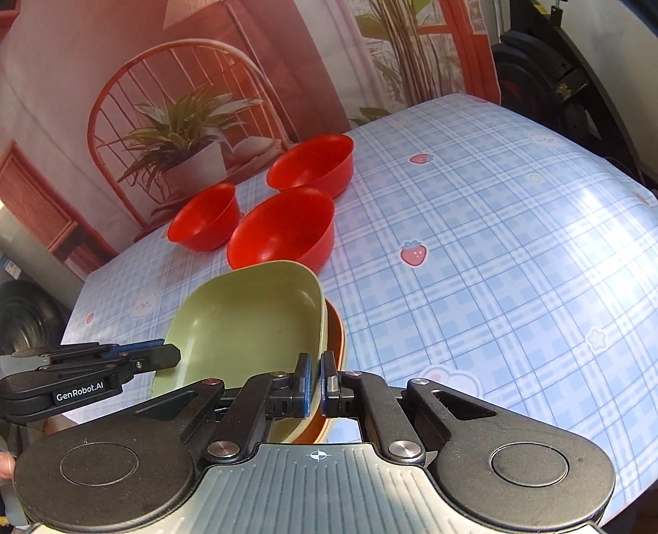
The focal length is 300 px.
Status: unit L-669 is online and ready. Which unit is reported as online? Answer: L-669
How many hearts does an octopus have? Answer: An octopus has three hearts.
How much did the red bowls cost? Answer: The photo can't tell us what the bowls cost.
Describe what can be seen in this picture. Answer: A black gripper is held over a table with a blue checked cloth, on which sit three red bowls and a green square dish on top of an orange one, in front of a backdrop printed with a chair and a potted plant.
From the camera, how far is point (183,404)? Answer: 7.9 centimetres.
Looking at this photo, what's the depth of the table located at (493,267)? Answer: 22.6 centimetres.
